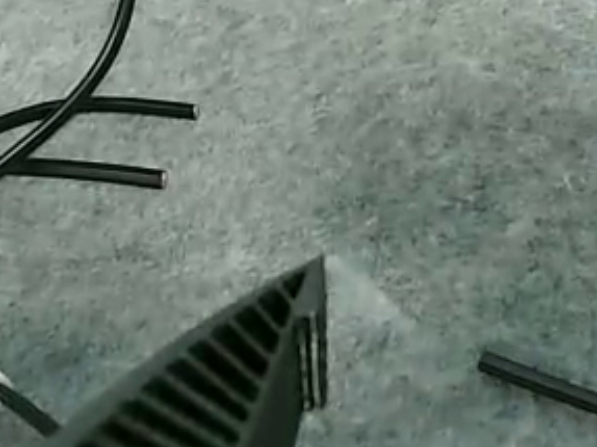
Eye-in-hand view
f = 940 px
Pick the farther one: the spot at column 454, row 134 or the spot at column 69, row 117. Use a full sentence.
Seen from the camera, of the spot at column 454, row 134 and the spot at column 69, row 117 the further one is the spot at column 69, row 117.
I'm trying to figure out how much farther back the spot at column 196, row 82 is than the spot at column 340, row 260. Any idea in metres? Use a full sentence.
Compared with the spot at column 340, row 260, the spot at column 196, row 82 is farther from the lens by 0.043 meters.
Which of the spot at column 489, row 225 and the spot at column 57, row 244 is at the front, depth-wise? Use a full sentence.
Looking at the spot at column 489, row 225 and the spot at column 57, row 244, what sits nearer the lens is the spot at column 489, row 225.
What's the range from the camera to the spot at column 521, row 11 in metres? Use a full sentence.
The depth of the spot at column 521, row 11 is 0.252 meters.
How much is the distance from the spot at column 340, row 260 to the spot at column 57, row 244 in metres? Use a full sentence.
The estimated distance from the spot at column 57, row 244 to the spot at column 340, row 260 is 0.080 meters.
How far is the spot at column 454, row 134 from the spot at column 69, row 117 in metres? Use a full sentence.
Measured point to point, the spot at column 454, row 134 and the spot at column 69, row 117 are 0.115 meters apart.
